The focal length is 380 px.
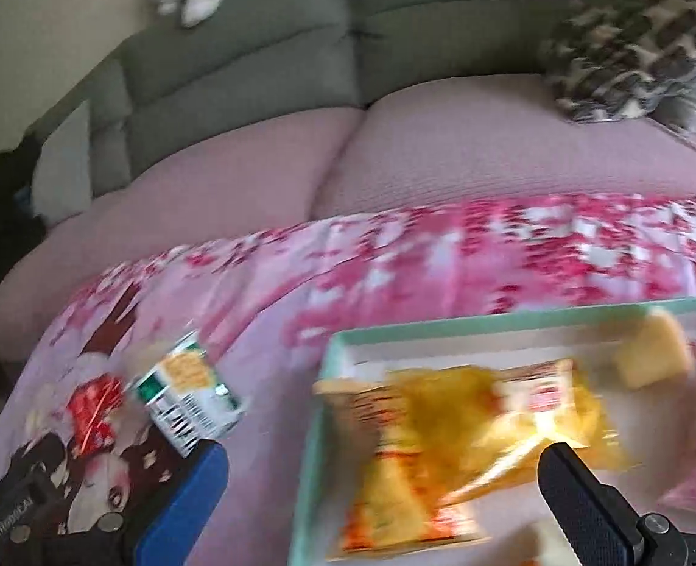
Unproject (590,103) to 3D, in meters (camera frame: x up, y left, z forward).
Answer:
(0.254, -0.311, 0.381)

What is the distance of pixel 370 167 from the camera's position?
18.30 inches

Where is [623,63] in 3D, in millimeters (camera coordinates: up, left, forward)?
(311, -347, 330)

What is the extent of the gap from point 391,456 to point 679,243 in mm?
298

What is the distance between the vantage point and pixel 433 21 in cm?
70.4

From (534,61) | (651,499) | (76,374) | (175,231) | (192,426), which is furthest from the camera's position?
(534,61)

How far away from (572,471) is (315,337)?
206 mm

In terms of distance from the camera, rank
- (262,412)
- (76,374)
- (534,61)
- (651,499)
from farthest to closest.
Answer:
(534,61) → (76,374) → (262,412) → (651,499)

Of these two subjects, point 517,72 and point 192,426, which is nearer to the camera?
point 192,426

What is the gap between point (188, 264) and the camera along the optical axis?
402 mm

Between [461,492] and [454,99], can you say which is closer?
[461,492]

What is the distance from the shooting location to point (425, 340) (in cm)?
21.2

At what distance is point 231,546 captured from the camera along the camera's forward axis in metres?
0.165

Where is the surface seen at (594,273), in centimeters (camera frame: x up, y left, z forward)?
(1.2, -17.7, 22.9)

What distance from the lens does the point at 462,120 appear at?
1.587ft

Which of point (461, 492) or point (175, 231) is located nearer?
point (461, 492)

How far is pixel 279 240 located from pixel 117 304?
21.8 centimetres

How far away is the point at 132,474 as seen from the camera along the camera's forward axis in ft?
0.720

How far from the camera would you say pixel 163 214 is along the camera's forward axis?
23.21 inches

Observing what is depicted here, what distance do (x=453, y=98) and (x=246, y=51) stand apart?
614mm

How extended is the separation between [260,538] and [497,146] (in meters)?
0.447

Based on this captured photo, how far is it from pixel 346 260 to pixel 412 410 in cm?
18.6

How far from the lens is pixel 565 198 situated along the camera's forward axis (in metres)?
0.305
